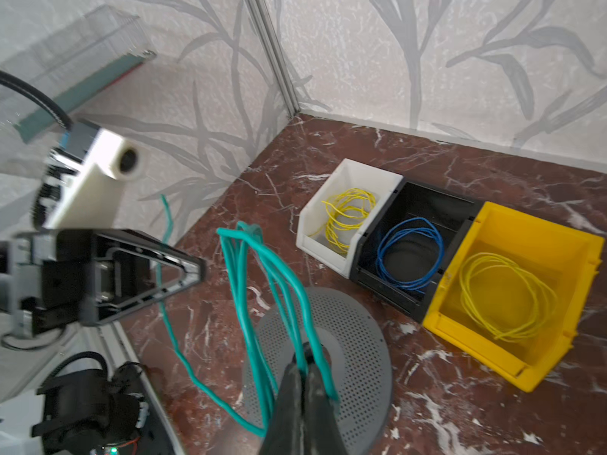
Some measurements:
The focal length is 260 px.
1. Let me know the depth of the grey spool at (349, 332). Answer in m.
0.339
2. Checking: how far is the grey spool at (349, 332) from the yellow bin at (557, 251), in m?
0.283
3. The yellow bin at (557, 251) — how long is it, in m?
0.184
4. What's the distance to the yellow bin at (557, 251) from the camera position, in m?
0.329
